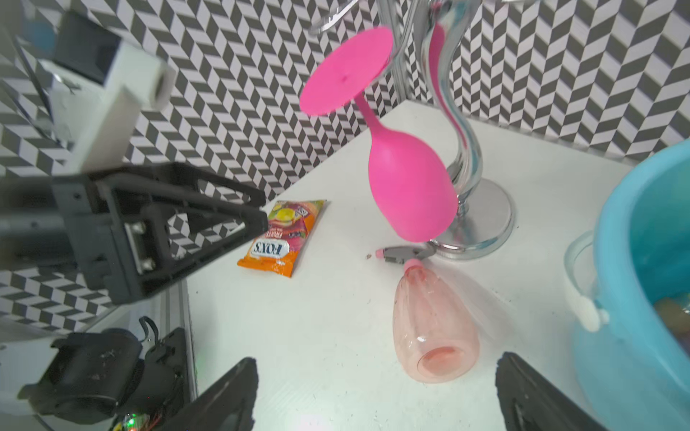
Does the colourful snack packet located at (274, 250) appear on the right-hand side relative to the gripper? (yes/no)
no
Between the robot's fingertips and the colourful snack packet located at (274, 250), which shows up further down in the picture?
The robot's fingertips are further down in the picture.
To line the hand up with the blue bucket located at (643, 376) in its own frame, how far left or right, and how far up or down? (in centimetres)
The sideways and vertical offset from the gripper's axis to the blue bucket located at (643, 376) is 14.9 cm to the right and 4.0 cm down.
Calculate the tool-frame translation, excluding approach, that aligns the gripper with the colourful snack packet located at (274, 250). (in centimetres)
It's 16.8 cm to the left and 15.2 cm down in the gripper's frame.
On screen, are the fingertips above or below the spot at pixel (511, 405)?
The fingertips appear above the spot at pixel (511, 405) in the image.
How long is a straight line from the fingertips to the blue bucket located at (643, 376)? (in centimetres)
It's 15.6 cm.
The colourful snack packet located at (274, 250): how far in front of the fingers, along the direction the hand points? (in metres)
Estimated 0.315 m.
